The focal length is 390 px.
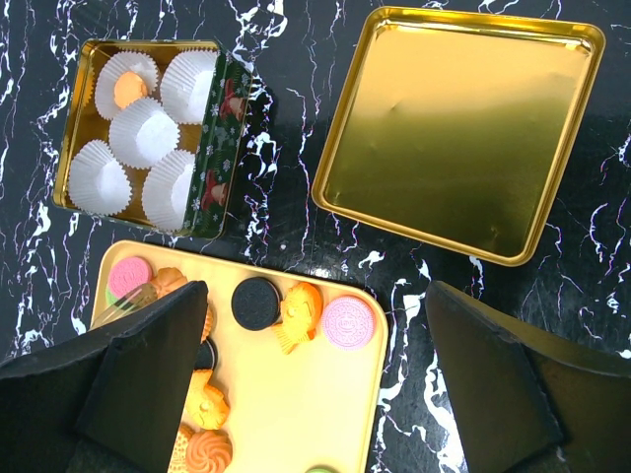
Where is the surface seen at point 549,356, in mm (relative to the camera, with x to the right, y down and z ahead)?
(45, 23, 75)

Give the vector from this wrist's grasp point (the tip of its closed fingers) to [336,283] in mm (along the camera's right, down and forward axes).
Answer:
(16, 17, 178)

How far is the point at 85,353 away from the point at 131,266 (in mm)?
340

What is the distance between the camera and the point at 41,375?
6.3cm

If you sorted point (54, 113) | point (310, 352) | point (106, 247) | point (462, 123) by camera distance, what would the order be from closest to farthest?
point (462, 123) → point (310, 352) → point (106, 247) → point (54, 113)

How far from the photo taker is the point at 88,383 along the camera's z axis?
0.074 m

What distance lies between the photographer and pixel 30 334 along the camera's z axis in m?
0.456

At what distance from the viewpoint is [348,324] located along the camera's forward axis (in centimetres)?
31.0

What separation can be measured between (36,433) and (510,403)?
90mm

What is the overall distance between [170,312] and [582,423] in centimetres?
10.2

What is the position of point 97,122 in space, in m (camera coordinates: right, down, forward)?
(-0.229, -0.122, 0.394)

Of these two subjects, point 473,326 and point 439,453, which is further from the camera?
point 439,453

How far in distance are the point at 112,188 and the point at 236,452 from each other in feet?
0.916

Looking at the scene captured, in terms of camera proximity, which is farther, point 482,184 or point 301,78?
point 301,78

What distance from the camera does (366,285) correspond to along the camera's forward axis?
31.8cm

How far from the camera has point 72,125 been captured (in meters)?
0.382

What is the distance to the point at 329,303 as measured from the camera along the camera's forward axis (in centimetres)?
32.2

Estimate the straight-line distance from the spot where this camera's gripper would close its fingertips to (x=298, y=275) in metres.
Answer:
0.191

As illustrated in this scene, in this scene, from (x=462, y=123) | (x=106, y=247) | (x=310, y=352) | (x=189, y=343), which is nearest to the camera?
(x=189, y=343)

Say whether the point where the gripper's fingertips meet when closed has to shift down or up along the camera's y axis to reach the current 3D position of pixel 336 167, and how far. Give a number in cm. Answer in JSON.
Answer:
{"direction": "up", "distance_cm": 8.2}

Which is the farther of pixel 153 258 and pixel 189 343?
pixel 153 258

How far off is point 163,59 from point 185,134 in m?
0.085

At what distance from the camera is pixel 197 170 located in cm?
32.1

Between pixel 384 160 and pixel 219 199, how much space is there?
6.00 inches

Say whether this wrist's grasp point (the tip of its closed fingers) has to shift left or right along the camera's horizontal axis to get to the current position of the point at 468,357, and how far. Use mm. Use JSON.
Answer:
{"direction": "right", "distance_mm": 43}

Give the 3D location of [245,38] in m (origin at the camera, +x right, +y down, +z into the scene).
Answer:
(-0.072, -0.197, 0.374)

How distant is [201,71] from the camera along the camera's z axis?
1.151 ft
